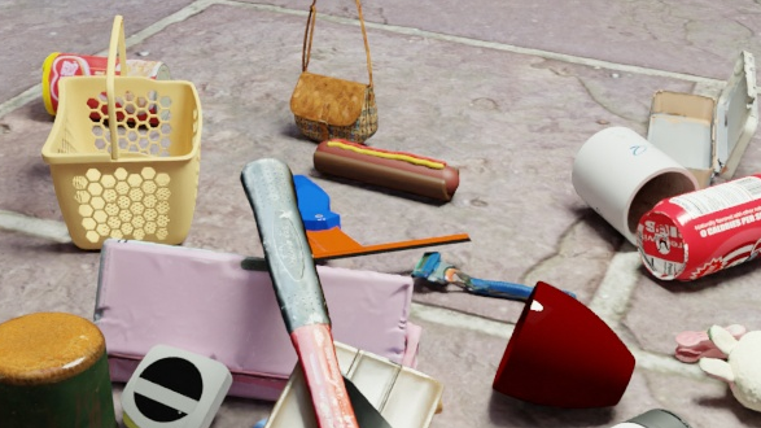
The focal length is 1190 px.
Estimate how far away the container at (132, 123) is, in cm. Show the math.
Endpoints: (122, 16), (122, 239)
True span ≈ 19.9 cm
Span in the image = 239 − 16 = 223 px
Depth = focal length × true span ÷ span in the image = 1190 × 19.9 ÷ 223 = 106.2 cm
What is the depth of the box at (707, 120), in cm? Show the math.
Endpoints: (747, 51), (700, 186)
True span ≈ 15.3 cm
Span in the image = √((747 − 700)² + (186 − 51)²) = 143 px
Depth = focal length × true span ÷ span in the image = 1190 × 15.3 ÷ 143 = 127.3 cm
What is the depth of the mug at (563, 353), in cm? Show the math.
Endpoints: (512, 332), (628, 384)
True span ≈ 9.5 cm
Span in the image = √((628 − 512)² + (384 − 332)²) = 127 px
Depth = focal length × true span ÷ span in the image = 1190 × 9.5 ÷ 127 = 89.0 cm
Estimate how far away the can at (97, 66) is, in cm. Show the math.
Endpoints: (43, 102), (162, 62)
True span ≈ 13.4 cm
Span in the image = √((162 − 43)² + (102 − 62)²) = 126 px
Depth = focal length × true span ÷ span in the image = 1190 × 13.4 ÷ 126 = 126.6 cm
